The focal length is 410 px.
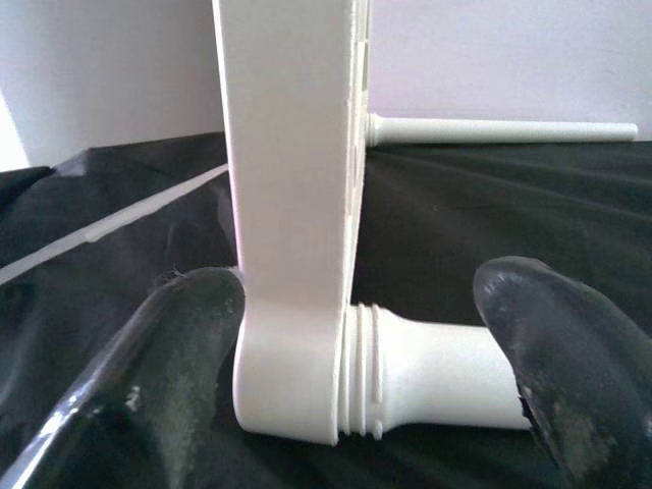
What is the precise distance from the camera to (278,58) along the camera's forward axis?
0.115m

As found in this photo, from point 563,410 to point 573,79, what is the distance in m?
0.618

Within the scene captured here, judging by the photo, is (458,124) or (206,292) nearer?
(206,292)

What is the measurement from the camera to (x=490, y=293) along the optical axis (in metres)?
0.094

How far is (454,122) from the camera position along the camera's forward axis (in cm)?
62.7

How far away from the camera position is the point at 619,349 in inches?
2.41

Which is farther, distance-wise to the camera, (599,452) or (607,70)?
(607,70)

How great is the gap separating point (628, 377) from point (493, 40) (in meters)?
0.628

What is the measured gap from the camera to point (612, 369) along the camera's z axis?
60 mm

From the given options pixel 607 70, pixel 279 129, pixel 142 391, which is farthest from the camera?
pixel 607 70

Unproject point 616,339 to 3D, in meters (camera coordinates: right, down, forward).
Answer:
(0.044, 0.015, 0.063)

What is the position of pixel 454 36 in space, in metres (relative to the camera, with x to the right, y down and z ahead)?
(0.185, -0.294, 0.593)

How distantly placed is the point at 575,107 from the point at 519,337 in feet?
1.984

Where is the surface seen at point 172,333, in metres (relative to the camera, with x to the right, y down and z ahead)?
(-0.026, 0.016, 0.069)

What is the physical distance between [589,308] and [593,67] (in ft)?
2.014

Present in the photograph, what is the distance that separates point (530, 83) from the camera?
22.73 inches

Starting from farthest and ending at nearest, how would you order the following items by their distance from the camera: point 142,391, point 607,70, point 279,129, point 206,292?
point 607,70
point 279,129
point 206,292
point 142,391

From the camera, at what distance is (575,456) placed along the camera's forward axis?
6.7 cm

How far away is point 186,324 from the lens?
73 mm

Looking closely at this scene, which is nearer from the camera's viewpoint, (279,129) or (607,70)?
(279,129)

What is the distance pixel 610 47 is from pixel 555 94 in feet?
0.252

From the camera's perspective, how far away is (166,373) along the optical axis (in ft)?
0.211
